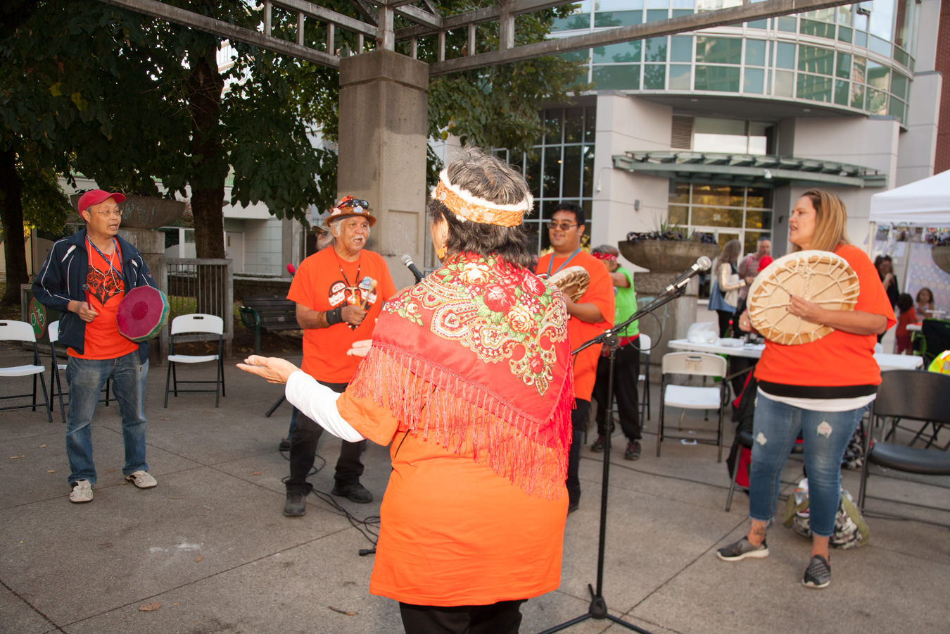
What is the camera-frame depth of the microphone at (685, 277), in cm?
277.0
